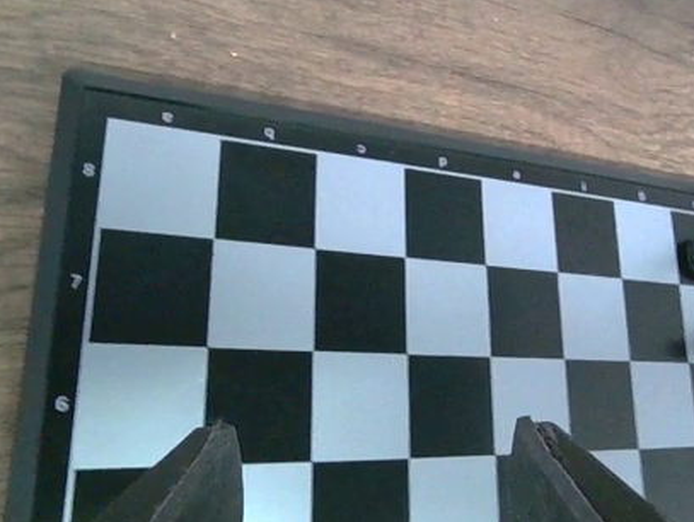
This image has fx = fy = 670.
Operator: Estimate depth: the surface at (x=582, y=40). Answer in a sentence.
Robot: The depth of the surface at (x=582, y=40) is 301 millimeters.
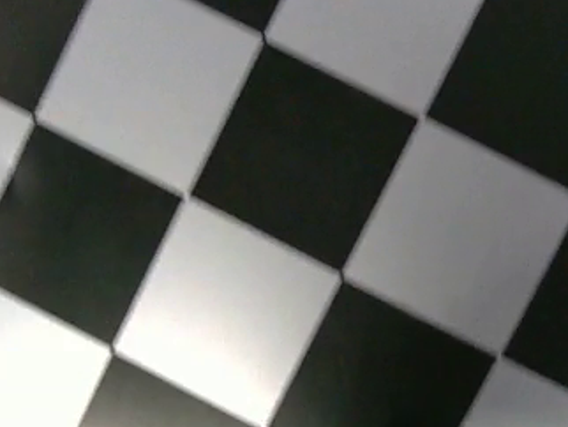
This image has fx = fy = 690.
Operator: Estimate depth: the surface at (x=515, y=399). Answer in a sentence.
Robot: The depth of the surface at (x=515, y=399) is 118 millimeters.
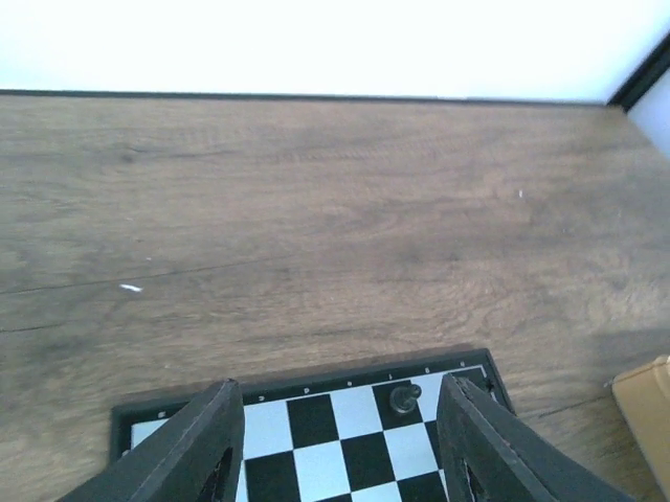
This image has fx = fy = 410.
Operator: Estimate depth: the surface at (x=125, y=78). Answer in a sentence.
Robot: The depth of the surface at (x=125, y=78) is 461 millimeters.
